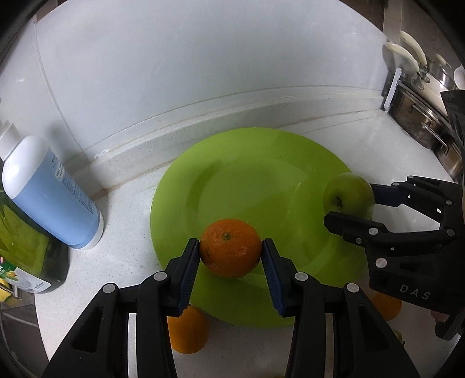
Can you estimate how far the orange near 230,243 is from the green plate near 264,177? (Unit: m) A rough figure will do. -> ~0.11 metres
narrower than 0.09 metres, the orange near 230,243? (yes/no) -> Yes.
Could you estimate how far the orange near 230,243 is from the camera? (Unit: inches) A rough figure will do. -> Roughly 4 inches from the viewpoint.
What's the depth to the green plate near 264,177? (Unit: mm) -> Approximately 191 millimetres.
